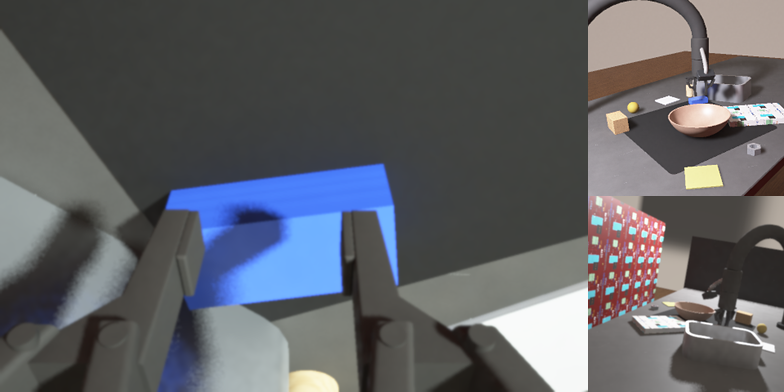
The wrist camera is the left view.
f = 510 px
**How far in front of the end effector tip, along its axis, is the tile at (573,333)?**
About 0.042 m.

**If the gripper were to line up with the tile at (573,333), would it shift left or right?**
Right.

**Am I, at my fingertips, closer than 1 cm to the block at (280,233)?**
No.

